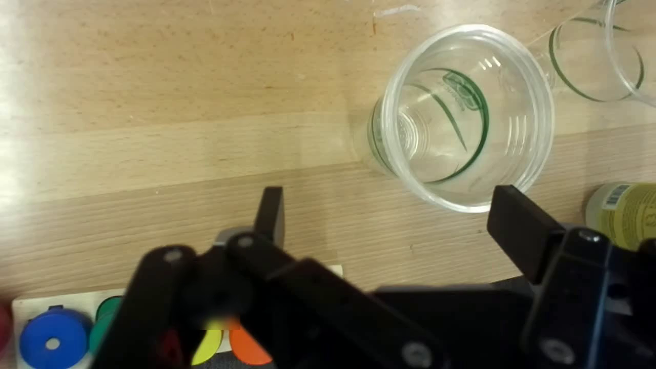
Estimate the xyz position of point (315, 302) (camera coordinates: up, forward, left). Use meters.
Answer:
(-0.025, 0.082, 0.003)

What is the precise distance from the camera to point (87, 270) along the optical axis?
0.831ft

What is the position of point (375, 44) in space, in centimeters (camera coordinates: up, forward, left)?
(11.3, 29.9, -3.6)

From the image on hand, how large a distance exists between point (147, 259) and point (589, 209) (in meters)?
0.387

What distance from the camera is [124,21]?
253mm

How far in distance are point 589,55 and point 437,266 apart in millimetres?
188

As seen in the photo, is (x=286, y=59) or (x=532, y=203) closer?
(x=532, y=203)

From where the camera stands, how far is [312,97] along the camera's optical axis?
11.33 inches

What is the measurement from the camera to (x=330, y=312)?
0.079 metres

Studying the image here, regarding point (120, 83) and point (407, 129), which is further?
point (407, 129)

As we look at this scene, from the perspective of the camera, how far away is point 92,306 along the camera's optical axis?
0.802ft

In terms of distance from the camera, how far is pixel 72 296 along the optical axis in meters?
0.242

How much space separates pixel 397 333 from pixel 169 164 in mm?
234

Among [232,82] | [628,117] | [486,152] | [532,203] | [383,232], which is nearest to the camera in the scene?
[532,203]

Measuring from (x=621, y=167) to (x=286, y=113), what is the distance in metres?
0.332

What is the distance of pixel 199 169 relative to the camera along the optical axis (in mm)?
269

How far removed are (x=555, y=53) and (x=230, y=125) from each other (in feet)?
0.792

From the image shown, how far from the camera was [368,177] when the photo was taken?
30.2 centimetres

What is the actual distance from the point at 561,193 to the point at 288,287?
34.9 centimetres

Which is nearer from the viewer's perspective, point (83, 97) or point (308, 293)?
point (308, 293)

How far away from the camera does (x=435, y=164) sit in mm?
316

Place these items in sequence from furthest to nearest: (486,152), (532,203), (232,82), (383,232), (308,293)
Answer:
1. (383,232)
2. (232,82)
3. (486,152)
4. (532,203)
5. (308,293)

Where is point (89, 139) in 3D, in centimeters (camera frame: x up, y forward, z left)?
(3.1, 25.1, 16.0)
